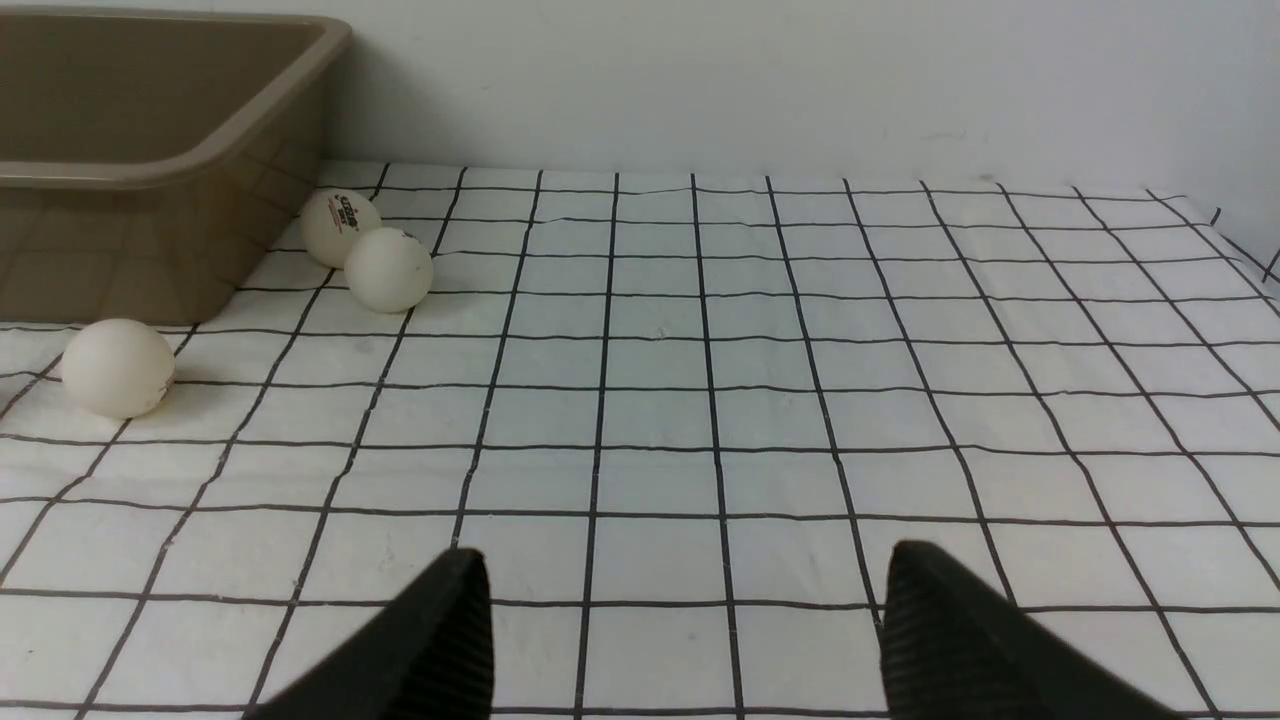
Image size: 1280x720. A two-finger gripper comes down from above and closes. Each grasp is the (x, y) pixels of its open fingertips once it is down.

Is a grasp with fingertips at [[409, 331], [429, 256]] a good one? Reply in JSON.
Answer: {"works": true}

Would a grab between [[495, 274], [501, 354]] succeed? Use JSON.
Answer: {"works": false, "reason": "misses"}

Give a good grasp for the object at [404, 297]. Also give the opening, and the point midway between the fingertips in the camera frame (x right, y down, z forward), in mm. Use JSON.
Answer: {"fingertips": [[330, 320], [441, 259]], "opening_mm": 70, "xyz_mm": [-130, -42, 438]}

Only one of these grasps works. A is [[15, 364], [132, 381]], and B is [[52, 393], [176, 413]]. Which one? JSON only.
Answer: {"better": "B", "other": "finger_hits_object"}

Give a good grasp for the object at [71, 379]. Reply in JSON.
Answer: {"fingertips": [[26, 402], [222, 387]]}

